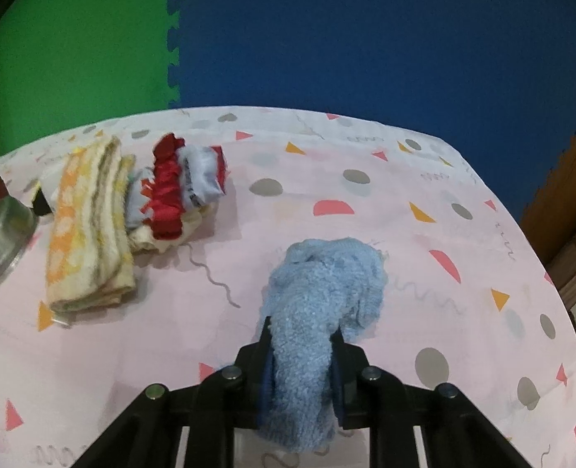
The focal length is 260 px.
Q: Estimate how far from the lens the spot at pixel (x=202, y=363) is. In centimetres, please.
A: Approximately 12.3 cm.
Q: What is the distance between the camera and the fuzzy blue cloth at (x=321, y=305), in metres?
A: Approximately 0.097 m.
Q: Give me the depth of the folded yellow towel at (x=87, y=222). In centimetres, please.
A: Approximately 12.3 cm.
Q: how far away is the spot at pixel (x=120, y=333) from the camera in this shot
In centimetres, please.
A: Approximately 12.6 cm.
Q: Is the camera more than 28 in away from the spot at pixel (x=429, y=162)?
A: No.
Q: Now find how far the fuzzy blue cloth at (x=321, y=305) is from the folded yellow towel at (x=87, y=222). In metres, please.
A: Approximately 0.146 m.
